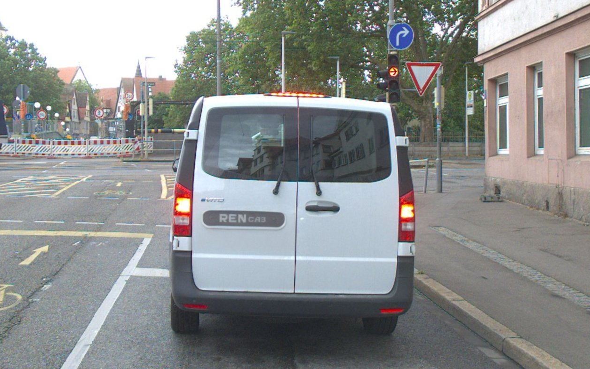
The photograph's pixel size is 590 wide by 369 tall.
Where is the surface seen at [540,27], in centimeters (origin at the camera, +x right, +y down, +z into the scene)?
(492, -301, 1543)

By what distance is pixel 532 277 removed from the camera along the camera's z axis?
8.79 metres

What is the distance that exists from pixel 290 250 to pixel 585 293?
13.2ft

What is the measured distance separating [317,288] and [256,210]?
695mm

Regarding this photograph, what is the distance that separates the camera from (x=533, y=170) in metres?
16.3

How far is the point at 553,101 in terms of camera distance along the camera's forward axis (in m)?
15.1

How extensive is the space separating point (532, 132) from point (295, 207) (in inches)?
479

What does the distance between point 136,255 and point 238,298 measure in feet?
16.2

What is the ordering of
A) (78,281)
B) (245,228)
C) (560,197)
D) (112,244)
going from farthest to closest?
(560,197)
(112,244)
(78,281)
(245,228)

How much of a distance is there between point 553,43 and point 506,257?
247 inches

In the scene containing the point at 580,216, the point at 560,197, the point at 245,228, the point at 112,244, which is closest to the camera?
the point at 245,228

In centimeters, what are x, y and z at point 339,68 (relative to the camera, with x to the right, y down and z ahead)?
(287, -719, 4908)

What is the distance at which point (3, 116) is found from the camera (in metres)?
39.3

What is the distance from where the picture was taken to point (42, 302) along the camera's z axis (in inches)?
279

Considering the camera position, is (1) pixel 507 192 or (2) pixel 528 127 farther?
(1) pixel 507 192

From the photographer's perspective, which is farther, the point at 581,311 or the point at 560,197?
the point at 560,197

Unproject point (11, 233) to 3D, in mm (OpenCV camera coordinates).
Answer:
(-4407, 723, 11662)

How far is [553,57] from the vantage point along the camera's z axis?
14985mm

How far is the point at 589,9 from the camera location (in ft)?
42.5

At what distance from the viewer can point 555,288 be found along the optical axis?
26.9ft

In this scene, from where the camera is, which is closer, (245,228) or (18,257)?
(245,228)

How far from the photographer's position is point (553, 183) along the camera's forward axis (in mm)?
15144

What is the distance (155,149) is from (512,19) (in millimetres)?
33176
